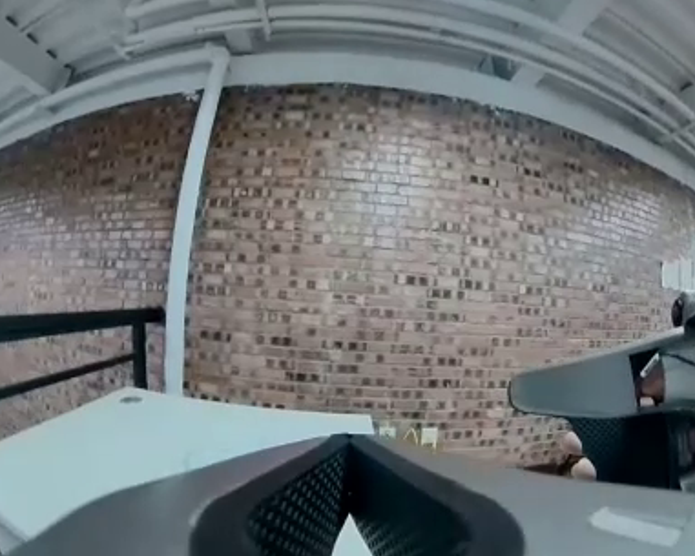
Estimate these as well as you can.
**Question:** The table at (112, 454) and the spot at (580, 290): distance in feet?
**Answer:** I'd say 7 ft.

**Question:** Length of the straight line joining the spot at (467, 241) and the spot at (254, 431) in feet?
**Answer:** Around 5 ft.

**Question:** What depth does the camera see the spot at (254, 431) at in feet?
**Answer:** 2 ft, roughly.

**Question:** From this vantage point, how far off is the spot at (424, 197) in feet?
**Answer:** Maybe 5 ft.

